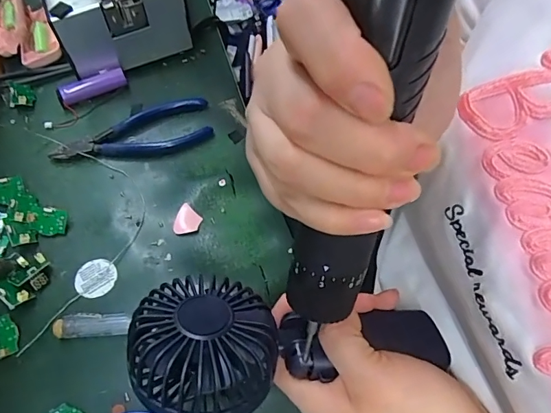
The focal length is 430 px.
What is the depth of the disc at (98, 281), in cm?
34.7
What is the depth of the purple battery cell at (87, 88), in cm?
43.9
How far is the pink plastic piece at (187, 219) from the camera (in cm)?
36.5
